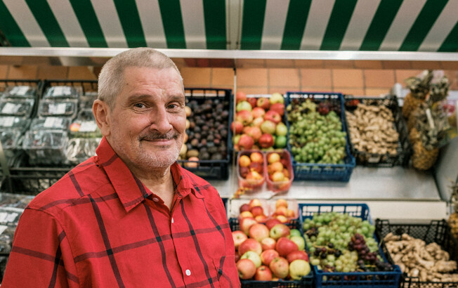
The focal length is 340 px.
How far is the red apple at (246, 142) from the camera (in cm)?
308.2
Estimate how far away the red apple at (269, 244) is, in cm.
241.8
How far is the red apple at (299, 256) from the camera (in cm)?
227.3
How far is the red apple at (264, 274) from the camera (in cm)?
222.9
